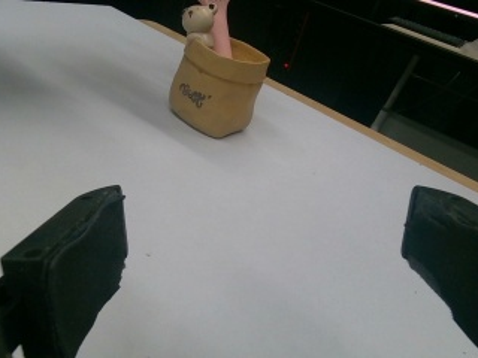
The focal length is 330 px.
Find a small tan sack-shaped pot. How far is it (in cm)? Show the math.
Pixel: (217, 85)
Opposite edges: (177, 72), (255, 98)
Apparent size = √((255 − 177)² + (98 − 72)²) = 82 px
Physical size ≈ 7.6 cm
Distance from the camera = focal length × physical size ÷ apparent size = 330 × 7.6 ÷ 82 = 30.6 cm
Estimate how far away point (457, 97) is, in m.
1.467
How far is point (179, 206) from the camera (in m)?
0.222
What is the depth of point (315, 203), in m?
0.269
